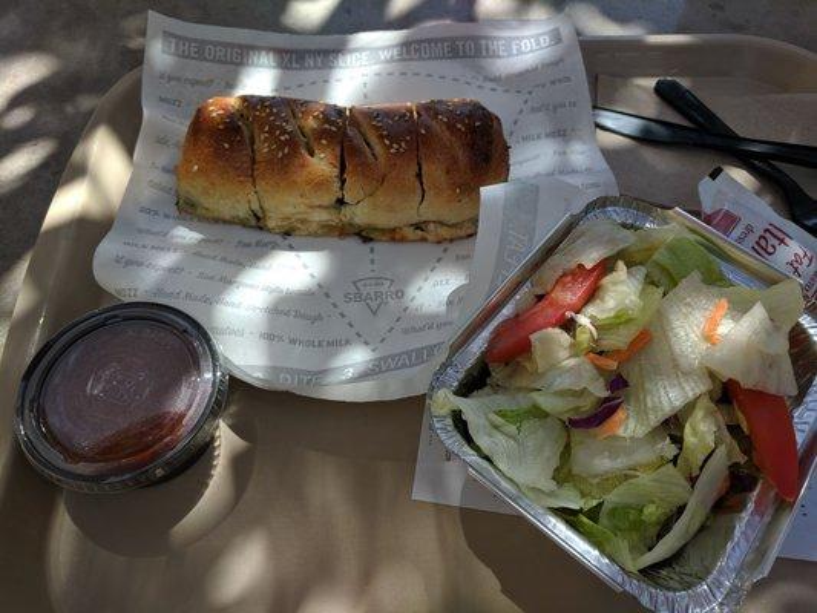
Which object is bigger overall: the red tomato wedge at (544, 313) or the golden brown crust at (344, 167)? golden brown crust
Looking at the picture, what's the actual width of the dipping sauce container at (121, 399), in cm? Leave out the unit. 10.1
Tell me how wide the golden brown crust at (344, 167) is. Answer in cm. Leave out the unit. 6.8
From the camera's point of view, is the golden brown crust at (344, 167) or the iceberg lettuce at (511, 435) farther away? golden brown crust
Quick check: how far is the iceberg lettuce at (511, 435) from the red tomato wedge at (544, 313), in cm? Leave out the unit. 6.1
